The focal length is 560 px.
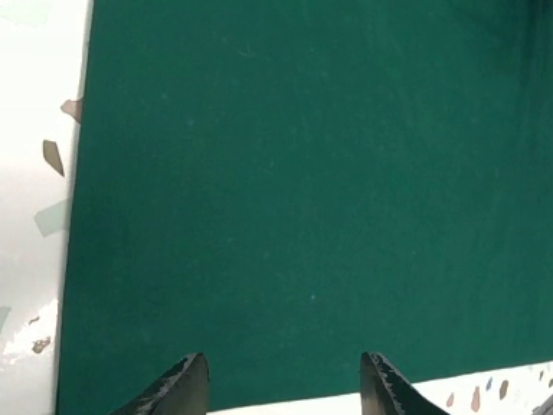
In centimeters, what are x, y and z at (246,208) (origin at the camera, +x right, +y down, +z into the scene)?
(-1.3, 0.1, 24.7)

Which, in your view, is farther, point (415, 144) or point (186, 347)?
point (415, 144)

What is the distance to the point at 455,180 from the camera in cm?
34.6

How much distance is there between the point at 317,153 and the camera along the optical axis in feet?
0.892

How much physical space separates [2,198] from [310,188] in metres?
0.133

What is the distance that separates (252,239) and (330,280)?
0.176 ft

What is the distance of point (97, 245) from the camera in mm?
206

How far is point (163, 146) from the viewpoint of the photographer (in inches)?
8.73

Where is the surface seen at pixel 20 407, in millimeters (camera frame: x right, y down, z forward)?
(-87, 68, 191)

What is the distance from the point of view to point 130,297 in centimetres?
21.5

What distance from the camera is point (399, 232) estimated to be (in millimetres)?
314

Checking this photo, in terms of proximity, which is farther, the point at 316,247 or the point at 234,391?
the point at 316,247

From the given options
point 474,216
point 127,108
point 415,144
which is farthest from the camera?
point 474,216

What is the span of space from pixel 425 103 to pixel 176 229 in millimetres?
172

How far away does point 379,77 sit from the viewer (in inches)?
11.70

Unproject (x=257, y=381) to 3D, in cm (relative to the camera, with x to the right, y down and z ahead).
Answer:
(-0.9, 8.0, 25.3)

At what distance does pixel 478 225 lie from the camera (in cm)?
36.4

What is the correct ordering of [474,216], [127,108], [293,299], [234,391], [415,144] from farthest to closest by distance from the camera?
[474,216]
[415,144]
[293,299]
[234,391]
[127,108]

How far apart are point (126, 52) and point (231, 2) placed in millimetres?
53

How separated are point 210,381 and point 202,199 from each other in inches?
3.06

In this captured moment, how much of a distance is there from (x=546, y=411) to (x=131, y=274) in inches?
16.07

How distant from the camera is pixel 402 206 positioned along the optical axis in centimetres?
31.4
